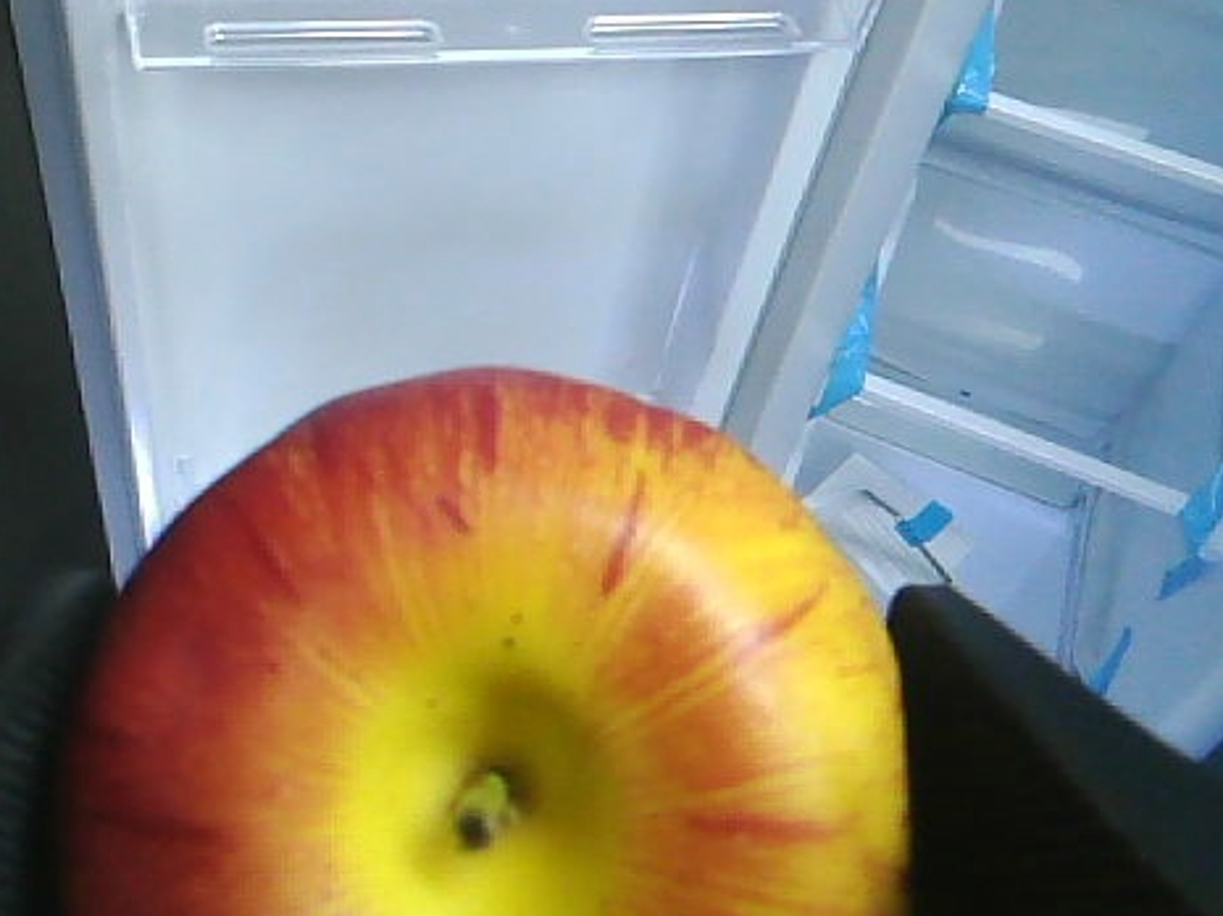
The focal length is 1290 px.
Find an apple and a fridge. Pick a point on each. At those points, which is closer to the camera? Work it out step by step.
Apple: pixel (490, 712), depth ≈ 9.7 cm
Fridge: pixel (863, 111), depth ≈ 65.7 cm
Compare the depths: 9.7 < 65.7
Answer: apple
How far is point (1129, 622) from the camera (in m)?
1.057
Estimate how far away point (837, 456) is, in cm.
129.0
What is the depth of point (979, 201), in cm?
121.0
